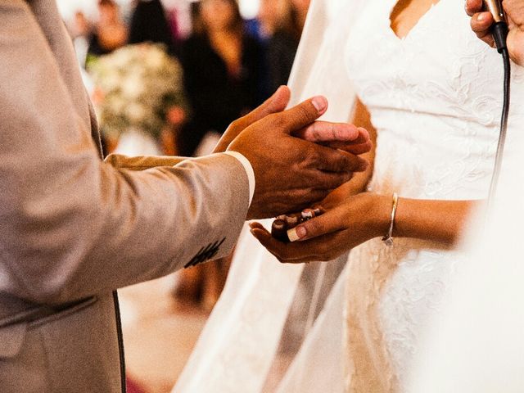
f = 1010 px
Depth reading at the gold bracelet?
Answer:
~1.35 m.
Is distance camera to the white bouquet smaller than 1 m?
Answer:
No.
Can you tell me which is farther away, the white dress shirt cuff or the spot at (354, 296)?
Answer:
The spot at (354, 296).
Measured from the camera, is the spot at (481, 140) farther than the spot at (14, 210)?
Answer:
Yes.
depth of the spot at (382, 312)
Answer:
~1.46 m.
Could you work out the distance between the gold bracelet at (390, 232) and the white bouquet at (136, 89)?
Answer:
~2.20 m.
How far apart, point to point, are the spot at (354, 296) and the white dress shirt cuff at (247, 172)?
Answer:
~0.42 m.
